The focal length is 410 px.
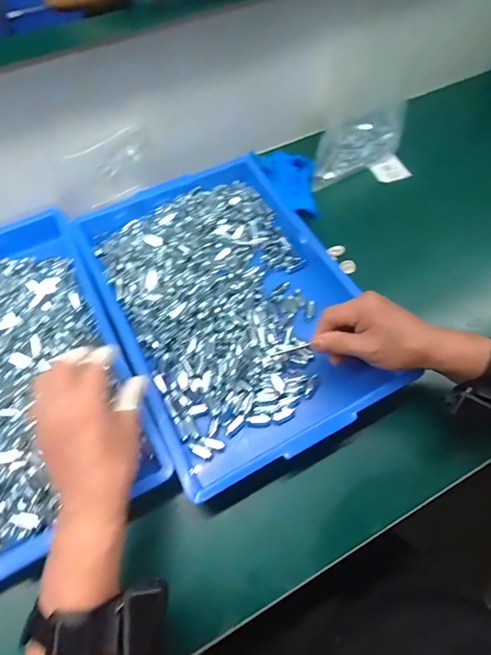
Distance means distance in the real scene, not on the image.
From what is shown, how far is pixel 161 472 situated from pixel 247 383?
0.137 metres

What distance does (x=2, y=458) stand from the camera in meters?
0.408

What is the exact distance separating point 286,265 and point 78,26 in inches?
40.30

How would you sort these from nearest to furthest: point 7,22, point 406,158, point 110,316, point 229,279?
point 110,316 < point 229,279 < point 406,158 < point 7,22

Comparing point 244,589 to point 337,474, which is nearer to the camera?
point 244,589

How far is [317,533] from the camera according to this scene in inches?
16.75

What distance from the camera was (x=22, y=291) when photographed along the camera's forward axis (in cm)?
53.2

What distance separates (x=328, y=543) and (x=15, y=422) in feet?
1.146

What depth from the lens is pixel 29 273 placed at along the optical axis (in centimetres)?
54.7

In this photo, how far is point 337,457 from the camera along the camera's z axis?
1.528 ft

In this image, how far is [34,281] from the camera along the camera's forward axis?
0.546 metres

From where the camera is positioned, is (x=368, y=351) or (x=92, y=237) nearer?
(x=368, y=351)

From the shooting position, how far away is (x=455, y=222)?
105.1cm

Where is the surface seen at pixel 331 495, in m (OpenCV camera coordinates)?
(0.094, 0.185, 0.446)

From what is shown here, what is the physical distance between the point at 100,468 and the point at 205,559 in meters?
0.171

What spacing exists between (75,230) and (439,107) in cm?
73.2

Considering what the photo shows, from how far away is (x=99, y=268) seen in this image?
0.544m

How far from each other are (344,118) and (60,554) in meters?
1.151

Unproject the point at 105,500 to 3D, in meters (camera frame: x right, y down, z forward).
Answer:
(-0.112, 0.138, 0.325)

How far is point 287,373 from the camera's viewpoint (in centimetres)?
49.2

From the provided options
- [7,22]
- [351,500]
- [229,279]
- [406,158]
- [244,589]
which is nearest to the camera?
[244,589]

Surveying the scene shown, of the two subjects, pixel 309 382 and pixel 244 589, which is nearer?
pixel 244 589

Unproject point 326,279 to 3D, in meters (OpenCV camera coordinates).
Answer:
(0.106, -0.063, 0.533)
